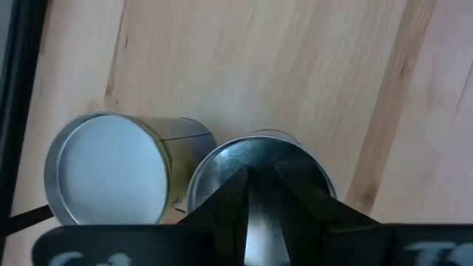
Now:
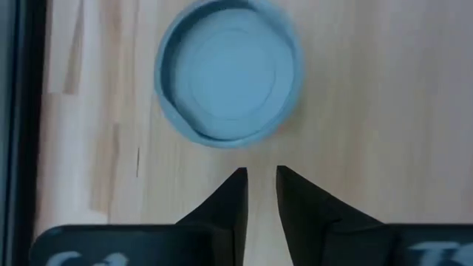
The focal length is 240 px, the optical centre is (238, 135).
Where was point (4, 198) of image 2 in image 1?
out of view
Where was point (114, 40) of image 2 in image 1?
out of view
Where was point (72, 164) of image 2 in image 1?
out of view
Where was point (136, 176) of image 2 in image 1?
out of view
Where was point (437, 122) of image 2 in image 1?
out of view
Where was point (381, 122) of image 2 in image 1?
out of view
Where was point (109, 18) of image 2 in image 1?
out of view
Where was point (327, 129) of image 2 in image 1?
out of view
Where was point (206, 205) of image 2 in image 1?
on the gripper
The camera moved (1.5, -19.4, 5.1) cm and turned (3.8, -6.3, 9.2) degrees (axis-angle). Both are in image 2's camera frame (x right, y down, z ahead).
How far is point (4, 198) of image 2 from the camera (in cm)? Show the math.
Same point in image 1: out of view, so can't triangulate
Estimated depth ≈ 24.2 cm
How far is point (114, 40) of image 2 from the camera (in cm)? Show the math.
Same point in image 1: out of view, so can't triangulate
Estimated depth ≈ 22.3 cm
